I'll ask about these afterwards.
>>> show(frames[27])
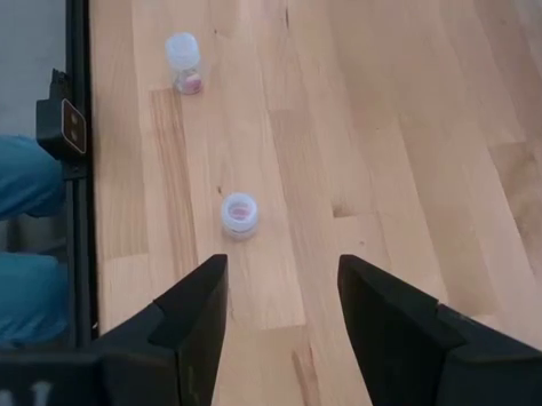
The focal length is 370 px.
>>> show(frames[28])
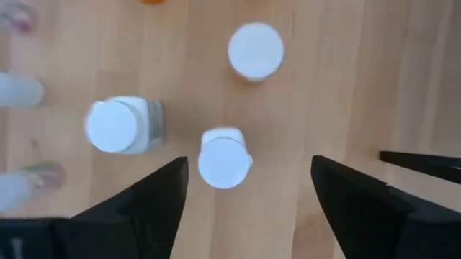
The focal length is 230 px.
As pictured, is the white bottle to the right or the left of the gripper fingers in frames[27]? left
